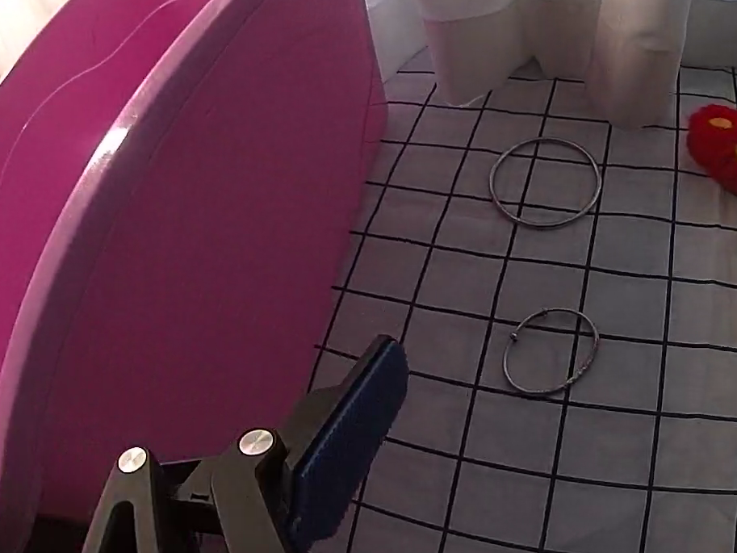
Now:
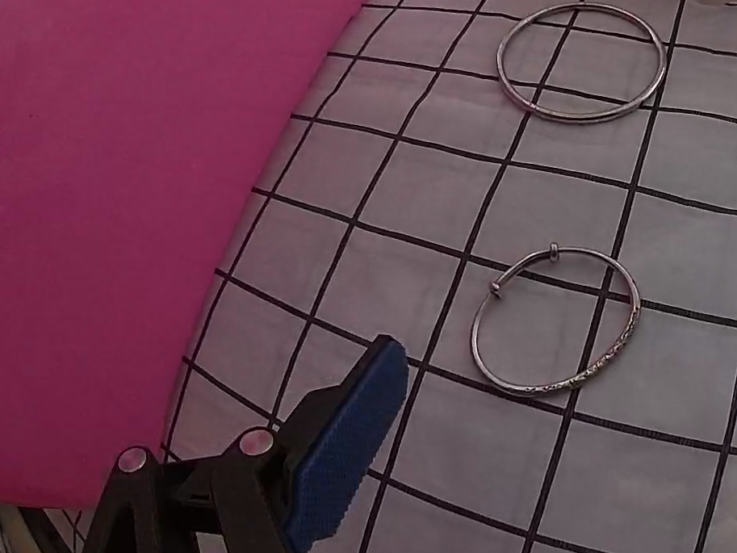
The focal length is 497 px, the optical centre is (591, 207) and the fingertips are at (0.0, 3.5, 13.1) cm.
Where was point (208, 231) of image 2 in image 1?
[305, 315]
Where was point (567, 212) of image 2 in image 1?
[550, 287]
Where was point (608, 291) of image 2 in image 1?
[580, 331]
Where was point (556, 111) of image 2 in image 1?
[534, 221]
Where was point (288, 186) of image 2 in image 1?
[357, 282]
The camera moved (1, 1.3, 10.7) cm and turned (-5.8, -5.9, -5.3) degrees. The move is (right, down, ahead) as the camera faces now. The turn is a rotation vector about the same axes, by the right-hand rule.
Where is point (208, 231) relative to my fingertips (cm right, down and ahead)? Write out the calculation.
In image 1: (305, 315)
Lens distortion: too large to triangulate
Depth by eye ≈ 14.1 cm
Right of the camera ≈ -13.9 cm
Down from the camera ≈ 0.9 cm
Offset = (right, down, depth) - fingertips = (-13.9, 0.9, 14.1) - (0.0, 3.5, 13.1) = (-13.9, -2.6, 1.0) cm
Between the fingers? no
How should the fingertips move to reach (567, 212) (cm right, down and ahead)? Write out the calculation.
In image 1: (550, 287)
Lens distortion: too large to triangulate
Depth by eye ≈ 16.2 cm
Right of the camera = (x - centre x) × depth / focal length = (567 - 591) × 16.2 / 497 = -0.8 cm
Down from the camera = (y - centre y) × depth / focal length = (212 - 207) × 16.2 / 497 = 0.2 cm
Offset = (right, down, depth) - fingertips = (-0.8, 0.2, 16.2) - (0.0, 3.5, 13.1) = (-0.8, -3.3, 3.1) cm
Between the fingers? no
